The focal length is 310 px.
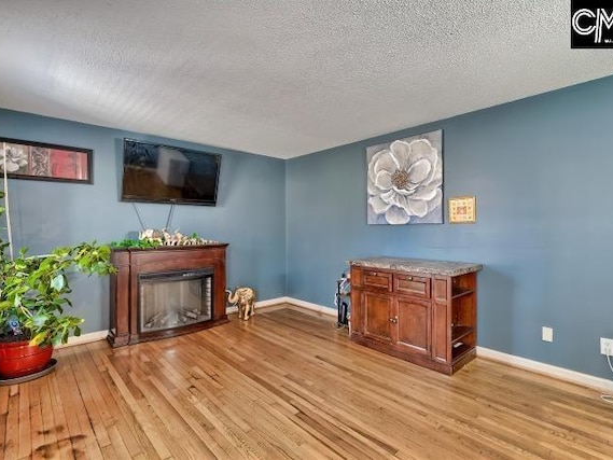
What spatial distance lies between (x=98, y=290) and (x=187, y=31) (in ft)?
10.0

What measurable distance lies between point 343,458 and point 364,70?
2.51m

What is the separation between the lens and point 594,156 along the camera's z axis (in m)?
2.40

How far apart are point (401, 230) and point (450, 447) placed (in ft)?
7.63

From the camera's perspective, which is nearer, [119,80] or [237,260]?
[119,80]

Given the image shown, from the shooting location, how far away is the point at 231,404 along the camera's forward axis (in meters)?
2.24

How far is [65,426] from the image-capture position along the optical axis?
6.70 feet

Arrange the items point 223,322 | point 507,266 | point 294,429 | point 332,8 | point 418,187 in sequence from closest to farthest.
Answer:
point 332,8
point 294,429
point 507,266
point 418,187
point 223,322

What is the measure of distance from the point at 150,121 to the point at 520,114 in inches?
146

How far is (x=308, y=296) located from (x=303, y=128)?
257 centimetres

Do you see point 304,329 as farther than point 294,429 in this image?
Yes

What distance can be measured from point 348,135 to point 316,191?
1150 mm

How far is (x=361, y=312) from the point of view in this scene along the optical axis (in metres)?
3.34

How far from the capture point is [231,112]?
3180 millimetres

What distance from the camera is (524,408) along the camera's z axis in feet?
6.88

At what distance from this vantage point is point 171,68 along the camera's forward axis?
231 cm

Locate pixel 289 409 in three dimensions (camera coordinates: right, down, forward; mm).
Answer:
(-115, 1242, 2160)

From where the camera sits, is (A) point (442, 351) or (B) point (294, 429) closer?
(B) point (294, 429)

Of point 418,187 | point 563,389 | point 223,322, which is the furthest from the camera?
point 223,322

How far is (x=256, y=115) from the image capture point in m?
3.25

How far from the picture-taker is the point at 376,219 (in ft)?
12.9

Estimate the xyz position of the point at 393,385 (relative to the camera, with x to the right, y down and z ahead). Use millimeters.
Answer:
(702, 1240, 2469)

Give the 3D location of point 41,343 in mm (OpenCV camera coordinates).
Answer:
(-2125, 910, 2593)
